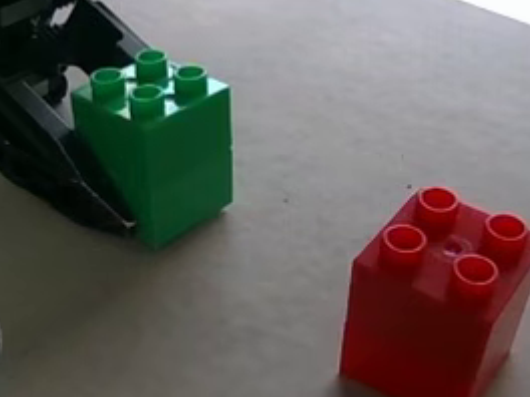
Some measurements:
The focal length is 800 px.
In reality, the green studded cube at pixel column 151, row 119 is 1.5 inches wide.
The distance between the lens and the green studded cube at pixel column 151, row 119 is 8.1 inches.
